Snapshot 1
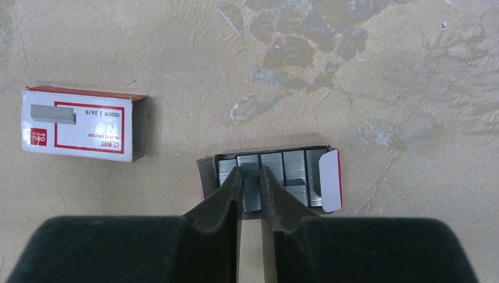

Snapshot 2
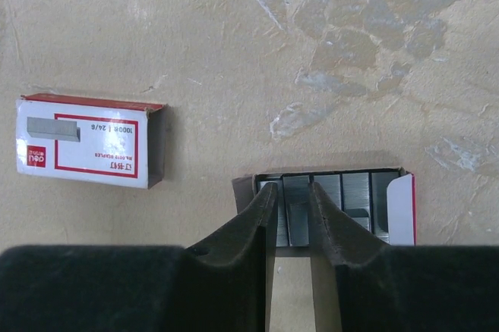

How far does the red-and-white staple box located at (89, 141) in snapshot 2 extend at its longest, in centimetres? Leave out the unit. 7.1
